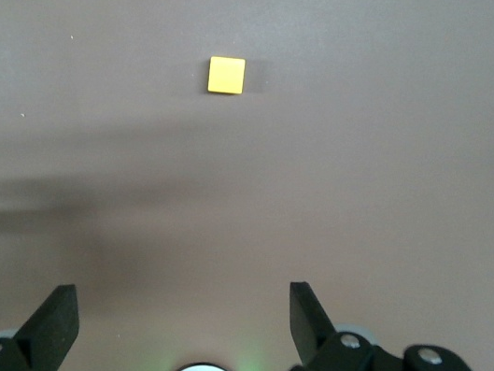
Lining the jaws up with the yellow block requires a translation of 4 cm right and 14 cm up.
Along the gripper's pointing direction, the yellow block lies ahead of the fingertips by 38 cm.
